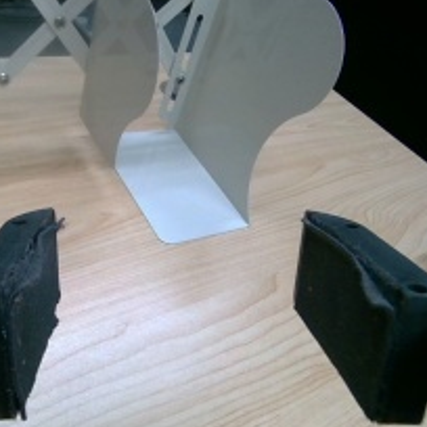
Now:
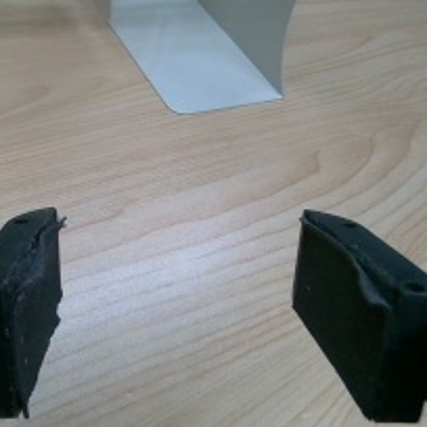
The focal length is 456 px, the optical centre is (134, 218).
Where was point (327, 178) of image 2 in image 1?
[283, 297]
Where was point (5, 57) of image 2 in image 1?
[31, 197]
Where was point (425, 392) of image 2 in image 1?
on the gripper
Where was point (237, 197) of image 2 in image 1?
[212, 316]
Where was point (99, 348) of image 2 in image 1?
out of view
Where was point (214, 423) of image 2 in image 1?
out of view
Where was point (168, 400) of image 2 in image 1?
out of view
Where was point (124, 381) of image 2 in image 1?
out of view
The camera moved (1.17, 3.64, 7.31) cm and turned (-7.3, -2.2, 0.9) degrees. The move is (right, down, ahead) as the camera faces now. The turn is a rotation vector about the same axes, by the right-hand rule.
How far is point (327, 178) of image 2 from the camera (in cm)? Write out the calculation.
Same point in image 1: (283, 297)
Lens distortion: small
With the camera's turn undone = (283, 297) rotated by (7.3, 2.2, -0.9) degrees = (301, 236)
Disparity in y = 236 − 178 = 58 px
Pixels from centre = 236 − 218 = 18 px
Depth = (focal length × move down − pixels from centre × move ahead) / disparity = (456 × 3.64 − 18 × 7.31) / 58 = (1659.84 − 131.58) / 58 = 1528.26 / 58 = 26.3 cm
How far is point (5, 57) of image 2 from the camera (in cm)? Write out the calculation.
Same point in image 1: (31, 197)
Lens distortion: small
With the camera's turn undone = (31, 197) rotated by (7.3, 2.2, -0.9) degrees = (47, 140)
Disparity in y = 140 − 57 = 83 px
Pixels from centre = 140 − 218 = -78 px
Depth = (focal length × move down − pixels from centre × move ahead) / disparity = (456 × 3.64 − (-78) × 7.31) / 83 = (1659.84 − (-570.18)) / 83 = 2230.02 / 83 = 26.9 cm
